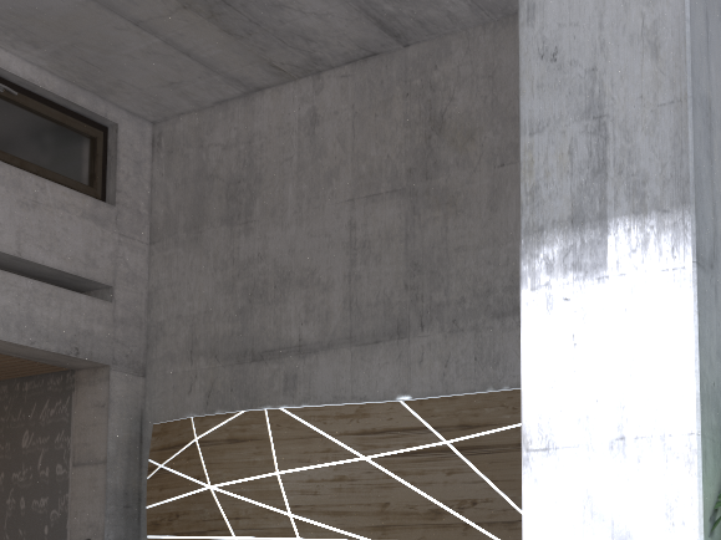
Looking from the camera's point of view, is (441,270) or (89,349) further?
(89,349)

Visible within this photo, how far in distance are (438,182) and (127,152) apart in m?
2.56

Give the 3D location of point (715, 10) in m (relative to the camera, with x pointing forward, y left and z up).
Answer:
(2.57, -0.81, 0.58)

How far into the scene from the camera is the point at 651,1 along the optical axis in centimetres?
245

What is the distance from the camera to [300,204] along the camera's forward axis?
7534mm

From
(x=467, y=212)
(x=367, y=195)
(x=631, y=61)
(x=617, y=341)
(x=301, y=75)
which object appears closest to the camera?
(x=617, y=341)

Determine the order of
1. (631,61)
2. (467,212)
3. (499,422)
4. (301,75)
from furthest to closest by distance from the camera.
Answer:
(301,75) → (467,212) → (499,422) → (631,61)

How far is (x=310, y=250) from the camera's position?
7.39 m

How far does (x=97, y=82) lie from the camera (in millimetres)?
7976

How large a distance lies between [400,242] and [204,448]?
1825 millimetres

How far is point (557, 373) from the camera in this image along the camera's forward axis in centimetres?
235

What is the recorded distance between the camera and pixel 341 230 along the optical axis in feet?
23.9

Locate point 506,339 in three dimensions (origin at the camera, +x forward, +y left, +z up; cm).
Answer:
(636, -85, -39)

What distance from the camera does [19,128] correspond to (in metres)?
7.70

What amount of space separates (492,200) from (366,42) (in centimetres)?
140

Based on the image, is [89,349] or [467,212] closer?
[467,212]

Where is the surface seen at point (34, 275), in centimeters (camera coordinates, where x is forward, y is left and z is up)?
(772, 218, -6)

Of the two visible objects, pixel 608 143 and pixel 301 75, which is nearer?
pixel 608 143

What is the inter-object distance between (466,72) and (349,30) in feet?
2.54

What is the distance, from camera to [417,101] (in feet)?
23.5

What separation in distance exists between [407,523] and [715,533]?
4329mm

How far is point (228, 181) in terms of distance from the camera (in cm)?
797

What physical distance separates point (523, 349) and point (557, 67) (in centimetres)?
64
